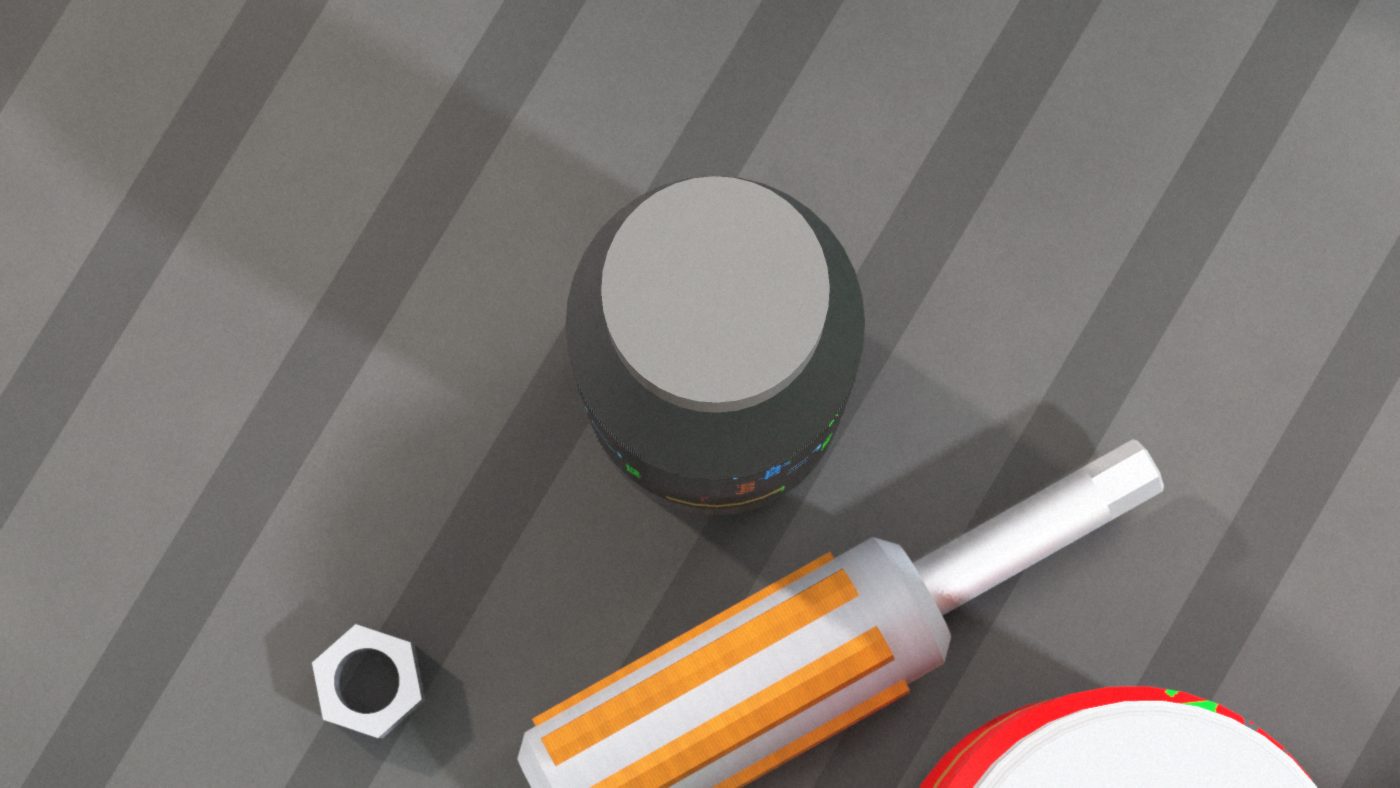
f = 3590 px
(1) Give me the depth of the nut at (335, 664).
Solution: The depth is 58 cm.
(2) Give me the depth of the bottle at (715, 342).
Solution: The depth is 47 cm.
(3) Give me the depth of the spot at pixel (756, 238).
Solution: The depth is 47 cm.
(4) Give me the depth of the screwdriver at (809, 649).
Solution: The depth is 56 cm.
